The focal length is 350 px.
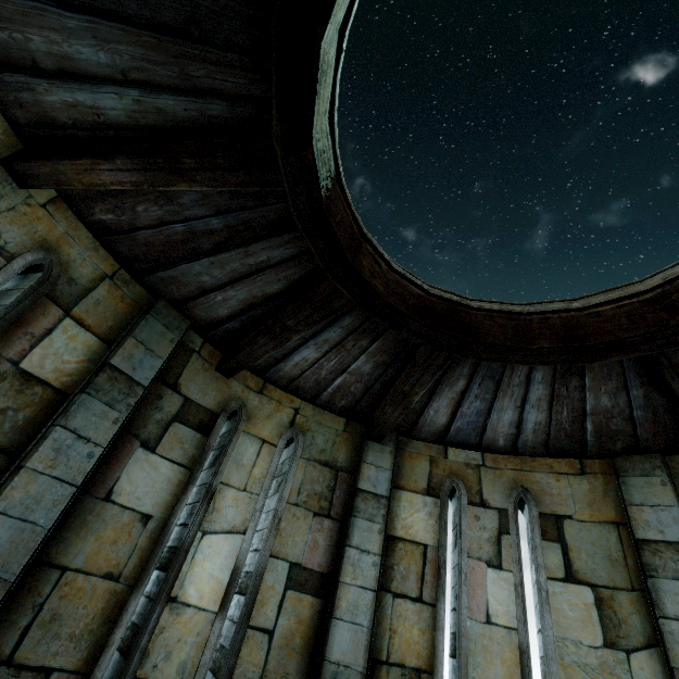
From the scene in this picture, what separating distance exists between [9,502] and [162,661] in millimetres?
2077

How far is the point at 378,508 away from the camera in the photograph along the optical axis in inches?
187

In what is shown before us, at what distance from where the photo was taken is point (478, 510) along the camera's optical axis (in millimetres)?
4860

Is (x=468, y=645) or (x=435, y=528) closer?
(x=468, y=645)

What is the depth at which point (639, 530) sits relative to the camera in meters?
4.04

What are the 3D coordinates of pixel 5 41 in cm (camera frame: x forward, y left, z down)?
(246, 234, -209)

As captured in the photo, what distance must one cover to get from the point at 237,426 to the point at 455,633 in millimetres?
3635

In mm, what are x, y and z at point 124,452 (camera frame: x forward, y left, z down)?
(3678, 2282, 1201)

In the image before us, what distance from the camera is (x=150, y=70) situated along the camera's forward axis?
239 centimetres

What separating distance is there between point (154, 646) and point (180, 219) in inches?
161

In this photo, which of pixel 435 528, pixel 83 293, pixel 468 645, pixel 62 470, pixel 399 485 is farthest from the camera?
pixel 399 485

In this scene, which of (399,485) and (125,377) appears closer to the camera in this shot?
(125,377)

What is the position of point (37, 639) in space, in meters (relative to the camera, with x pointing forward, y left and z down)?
(2.84, 2.49, 2.47)

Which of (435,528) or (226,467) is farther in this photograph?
(435,528)

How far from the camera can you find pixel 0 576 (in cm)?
268

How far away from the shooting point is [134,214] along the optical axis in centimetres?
338

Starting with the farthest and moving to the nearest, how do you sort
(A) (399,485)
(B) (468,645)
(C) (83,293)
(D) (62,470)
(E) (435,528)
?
(A) (399,485), (E) (435,528), (B) (468,645), (C) (83,293), (D) (62,470)

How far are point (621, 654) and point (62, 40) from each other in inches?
285

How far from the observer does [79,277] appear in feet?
11.8

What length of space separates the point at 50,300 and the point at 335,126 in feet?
10.1

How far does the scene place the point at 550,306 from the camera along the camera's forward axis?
10.8ft

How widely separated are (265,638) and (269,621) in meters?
0.14

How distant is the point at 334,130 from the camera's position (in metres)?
2.52
